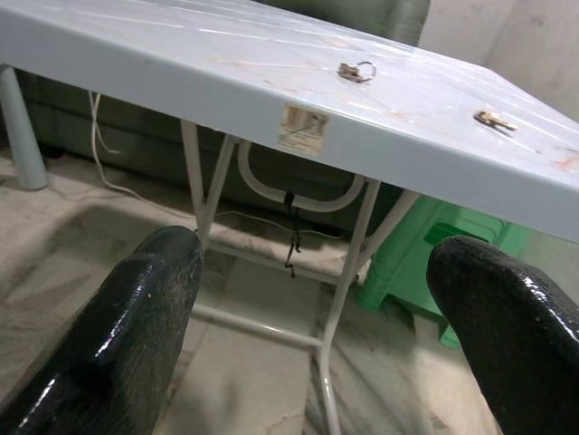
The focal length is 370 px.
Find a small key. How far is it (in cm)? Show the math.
Location: (489, 118)
Endpoints: (475, 114), (517, 127)
Span in pixels = sqrt((517 - 475)^2 + (127 - 114)^2) = 44 px
Physical span ≈ 4.1 cm
Distance from the camera = focal length * physical span / span in pixels = 370 * 4.1 / 44 = 34.5 cm
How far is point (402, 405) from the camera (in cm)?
89.5
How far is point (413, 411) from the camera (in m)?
0.890
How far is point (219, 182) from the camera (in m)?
0.797
